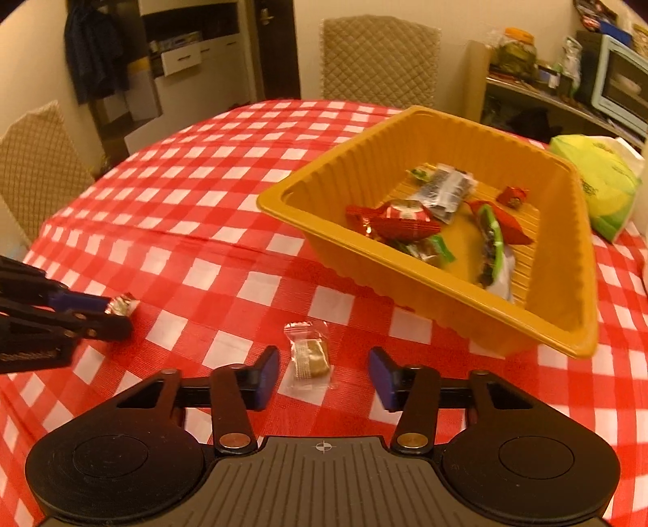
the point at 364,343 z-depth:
187 mm
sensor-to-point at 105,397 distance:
163 mm
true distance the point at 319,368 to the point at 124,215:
310 mm
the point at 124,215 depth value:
308 mm
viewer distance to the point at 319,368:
169 mm
